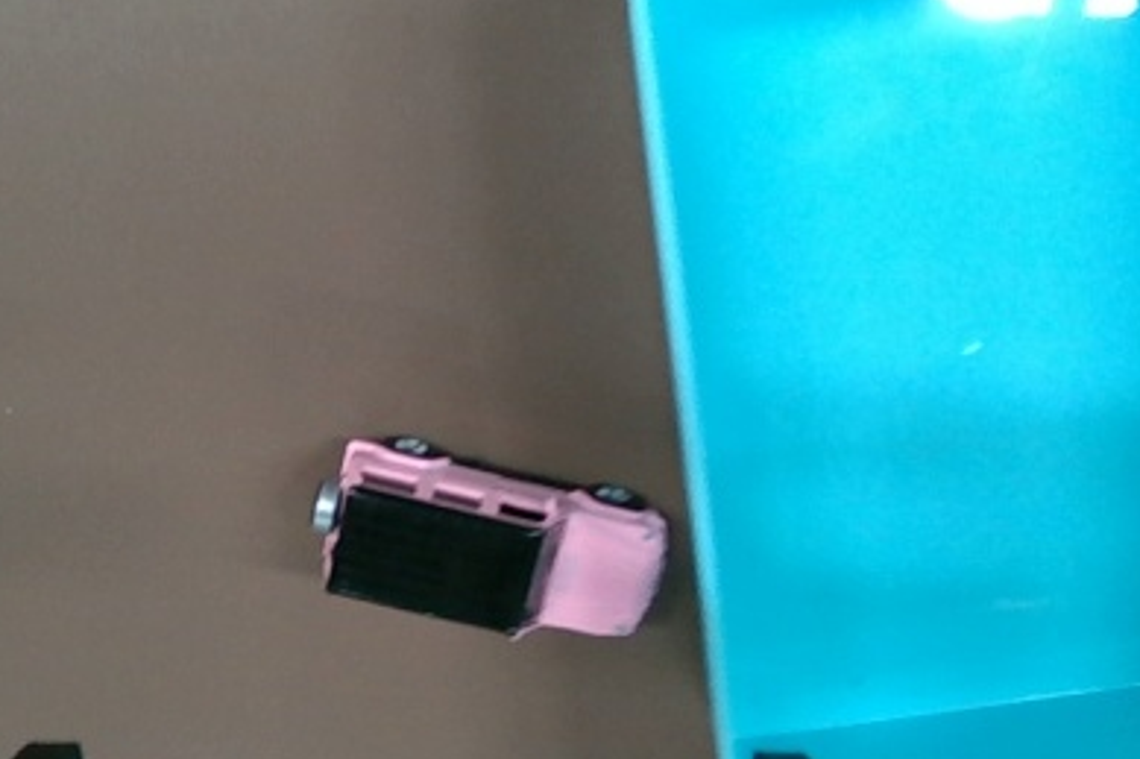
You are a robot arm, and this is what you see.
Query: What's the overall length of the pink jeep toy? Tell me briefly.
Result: Maybe 129 millimeters.
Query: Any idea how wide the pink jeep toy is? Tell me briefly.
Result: Best guess: 57 millimeters.
